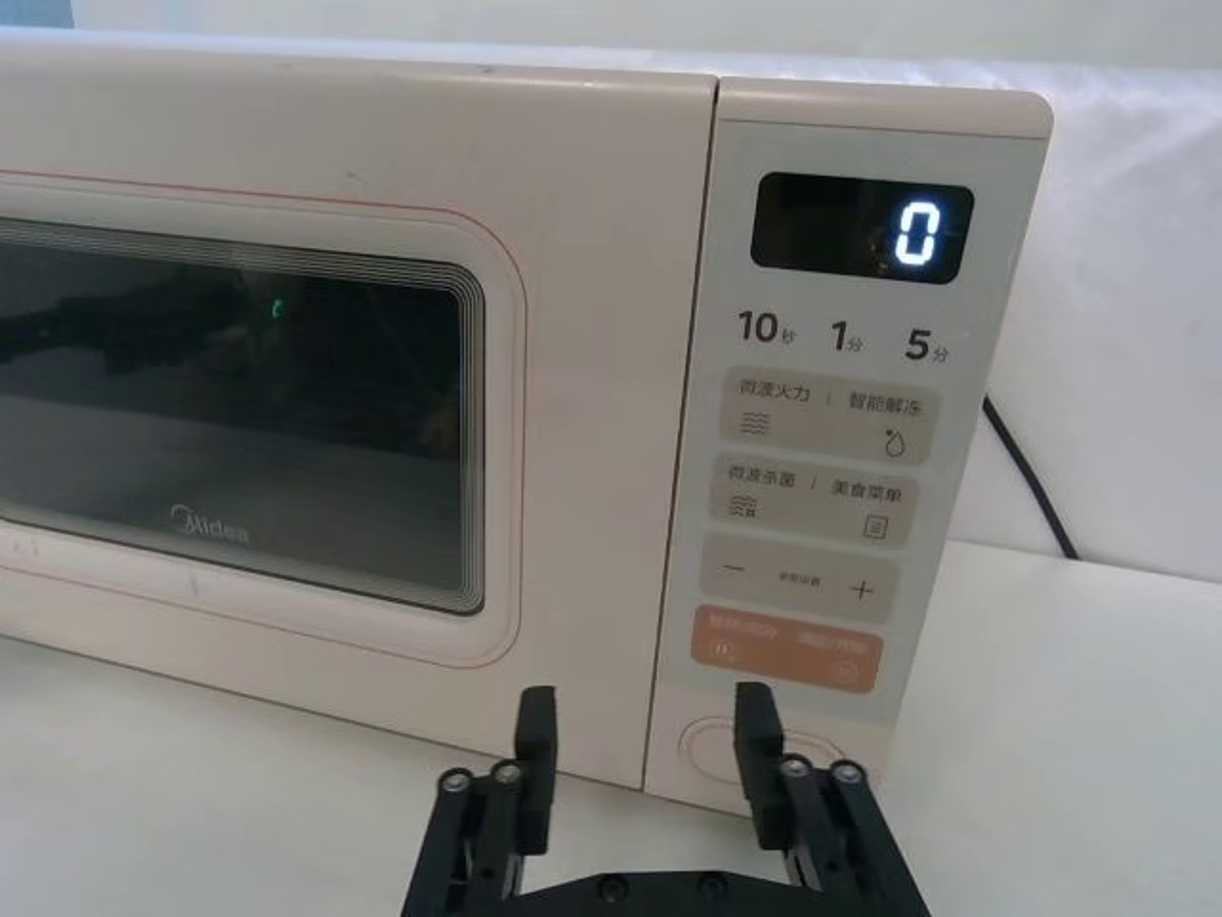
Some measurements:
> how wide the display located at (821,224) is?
0.025 m
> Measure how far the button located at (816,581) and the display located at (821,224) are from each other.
0.109 m
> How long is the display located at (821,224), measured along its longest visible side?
0.054 m
